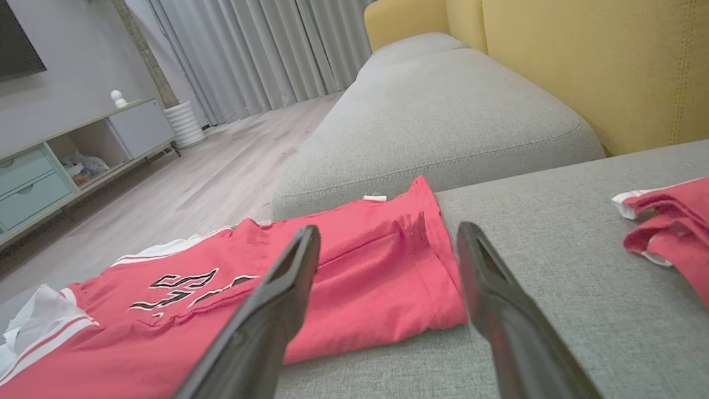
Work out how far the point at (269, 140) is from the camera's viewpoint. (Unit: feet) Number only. 8
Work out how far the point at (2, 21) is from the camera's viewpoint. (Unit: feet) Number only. 7
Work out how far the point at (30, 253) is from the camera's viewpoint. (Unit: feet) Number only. 6
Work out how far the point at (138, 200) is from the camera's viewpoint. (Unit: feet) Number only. 7
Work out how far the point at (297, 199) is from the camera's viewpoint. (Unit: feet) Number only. 2
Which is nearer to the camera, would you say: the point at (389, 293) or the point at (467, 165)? point at (389, 293)
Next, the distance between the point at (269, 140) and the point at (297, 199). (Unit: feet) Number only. 7
